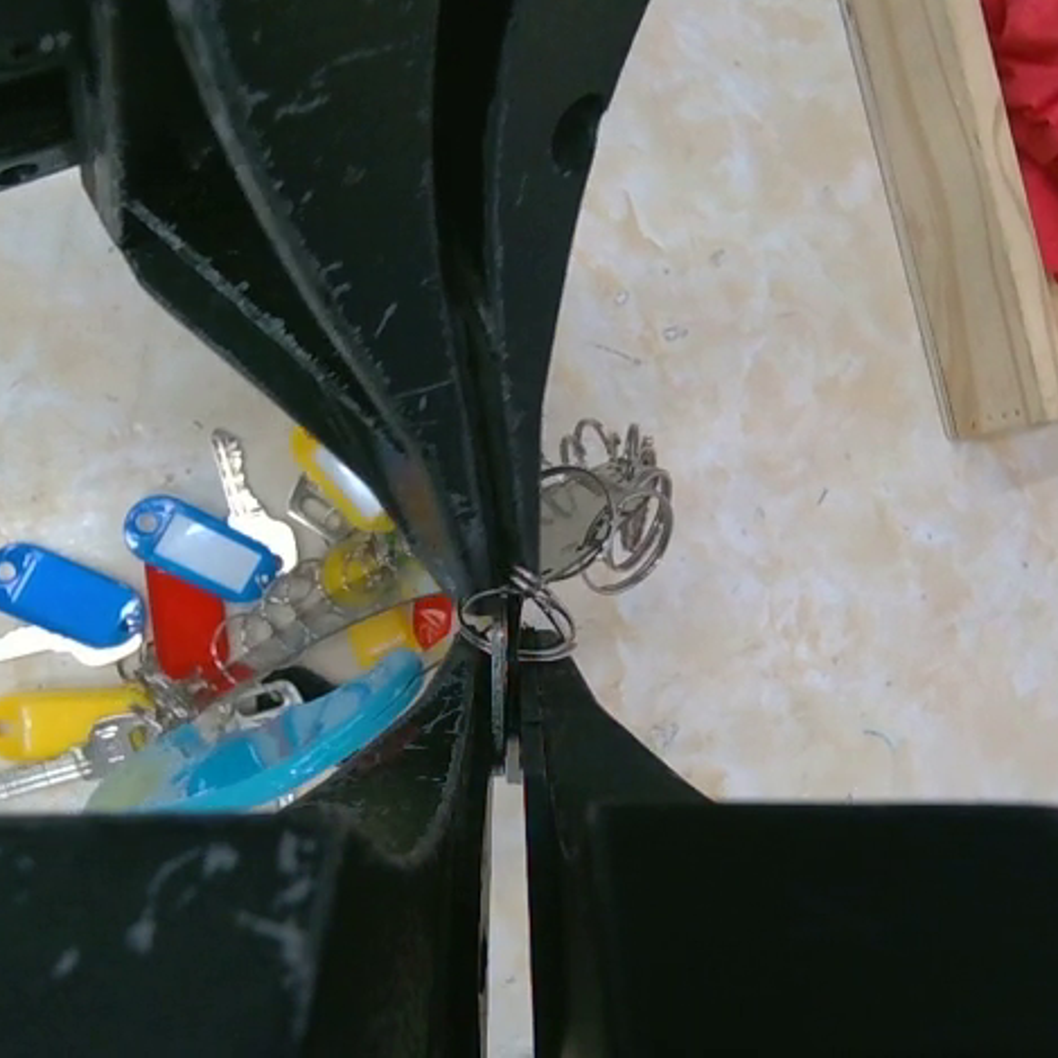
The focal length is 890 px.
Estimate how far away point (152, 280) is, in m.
0.131
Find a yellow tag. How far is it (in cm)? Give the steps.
Position in the image: (32, 725)
Edges: (64, 691), (67, 750)
Span in the image = sqrt((67 - 64)^2 + (750 - 691)^2) = 59 px
Real span ≈ 1.8 cm
Depth = focal length * real span / span in the image = 890 * 1.8 / 59 = 27.2 cm
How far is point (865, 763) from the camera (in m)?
0.363
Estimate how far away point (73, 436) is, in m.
0.276
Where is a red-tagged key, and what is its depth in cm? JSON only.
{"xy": [429, 612], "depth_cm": 30.4}
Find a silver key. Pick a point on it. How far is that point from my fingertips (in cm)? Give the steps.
Where the fingertips would meet: pixel (519, 644), depth ≈ 14.9 cm
Silver key: pixel (249, 517), depth ≈ 28.9 cm
Forward = object depth - fingertip depth = 28.9 - 14.9 = 14.0 cm
Right of the fingertips ≈ -9.2 cm
Down from the fingertips ≈ -2.2 cm
Straight-line distance = sqrt(forward^2 + right^2 + down^2) = sqrt(14.0^2 + (-9.2)^2 + (-2.2)^2) = 16.9 cm
